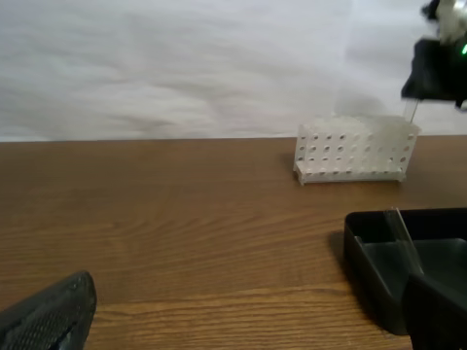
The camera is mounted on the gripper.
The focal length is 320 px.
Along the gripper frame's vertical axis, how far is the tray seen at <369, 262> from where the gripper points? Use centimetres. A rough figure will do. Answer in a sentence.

The up/down move of the end effector in its own frame that lines it up with the tray seen at <369, 262> is 14 centimetres down.

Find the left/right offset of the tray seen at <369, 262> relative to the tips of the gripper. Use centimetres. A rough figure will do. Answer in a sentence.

To be in line with the tray seen at <369, 262>, the fingertips should slide 11 centimetres to the right.

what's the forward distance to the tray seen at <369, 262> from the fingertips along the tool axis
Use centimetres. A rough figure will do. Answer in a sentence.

Along where the gripper points, the separation between its tips and the tray seen at <369, 262> is 17 centimetres.

